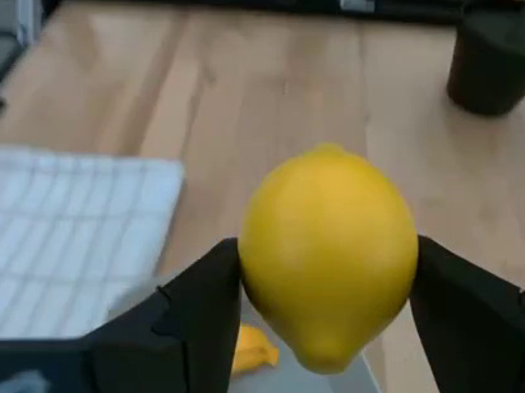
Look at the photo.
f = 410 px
[request] What distance lies between the lemon and the tips of the gripper? Report lengths in metres. A rough figure will do.
[reply] Approximately 0.03 metres.
